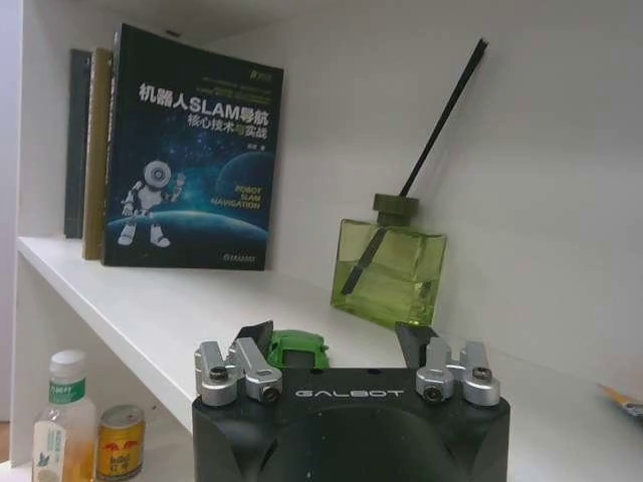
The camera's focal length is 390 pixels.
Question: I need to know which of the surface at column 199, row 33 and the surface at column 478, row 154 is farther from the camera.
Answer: The surface at column 199, row 33

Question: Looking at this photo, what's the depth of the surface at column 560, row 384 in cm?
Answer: About 27.1 cm

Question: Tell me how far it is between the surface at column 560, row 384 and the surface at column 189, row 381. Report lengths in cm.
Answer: About 24.6 cm

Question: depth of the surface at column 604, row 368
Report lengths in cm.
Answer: About 27.4 cm

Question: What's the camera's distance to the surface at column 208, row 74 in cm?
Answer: About 45.7 cm

